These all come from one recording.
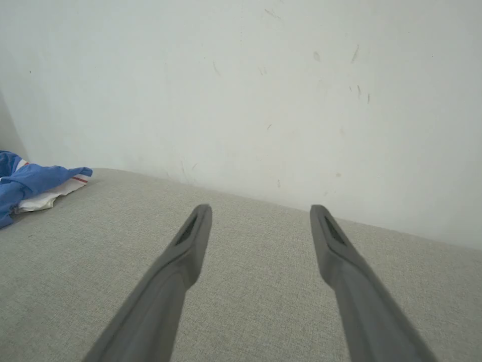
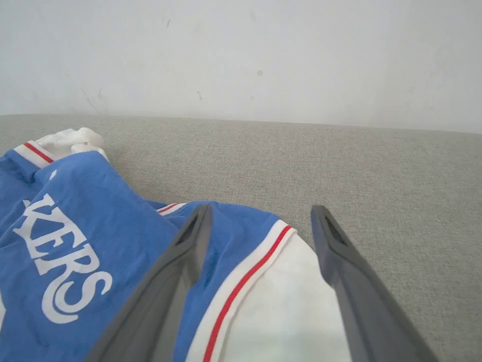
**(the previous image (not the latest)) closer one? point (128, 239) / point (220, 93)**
point (128, 239)

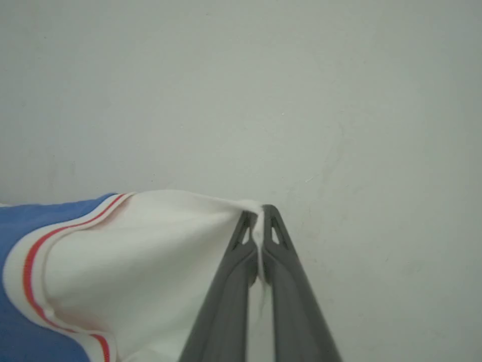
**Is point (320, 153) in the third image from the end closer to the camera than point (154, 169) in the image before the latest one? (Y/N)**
N

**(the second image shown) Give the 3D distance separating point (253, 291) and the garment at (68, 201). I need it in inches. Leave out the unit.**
6.3

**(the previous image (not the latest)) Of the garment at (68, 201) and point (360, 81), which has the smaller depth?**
garment at (68, 201)

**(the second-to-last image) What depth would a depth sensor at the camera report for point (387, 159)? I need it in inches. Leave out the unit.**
11.5

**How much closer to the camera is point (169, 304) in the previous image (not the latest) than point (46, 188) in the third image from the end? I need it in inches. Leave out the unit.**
16.0

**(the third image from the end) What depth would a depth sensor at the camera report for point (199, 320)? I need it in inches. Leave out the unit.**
9.2

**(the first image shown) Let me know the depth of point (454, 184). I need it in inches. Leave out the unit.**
15.4

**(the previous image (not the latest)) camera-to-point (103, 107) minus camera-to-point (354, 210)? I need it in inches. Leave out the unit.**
14.2

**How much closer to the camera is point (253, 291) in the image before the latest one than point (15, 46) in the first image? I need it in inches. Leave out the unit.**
24.3

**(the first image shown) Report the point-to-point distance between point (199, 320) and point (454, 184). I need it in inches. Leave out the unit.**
18.2

